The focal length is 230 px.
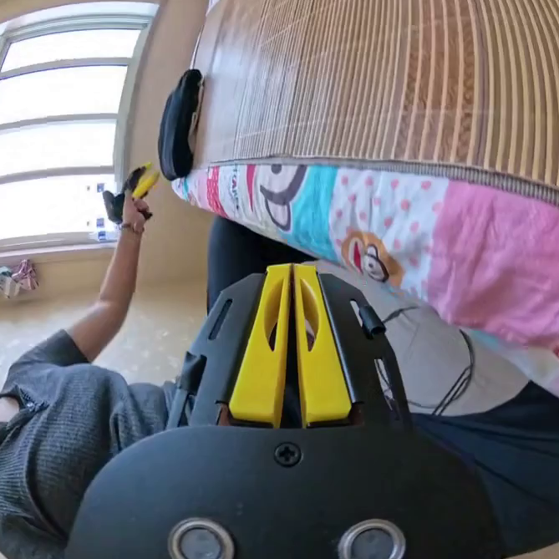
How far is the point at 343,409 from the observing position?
5.9cm

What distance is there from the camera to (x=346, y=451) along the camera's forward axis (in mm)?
44

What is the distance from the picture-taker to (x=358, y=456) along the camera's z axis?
0.042m

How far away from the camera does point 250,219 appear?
1.504 feet

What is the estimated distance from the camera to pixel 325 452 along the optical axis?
1.74 inches

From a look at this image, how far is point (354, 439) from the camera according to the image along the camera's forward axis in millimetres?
46

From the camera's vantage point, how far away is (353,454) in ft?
0.141
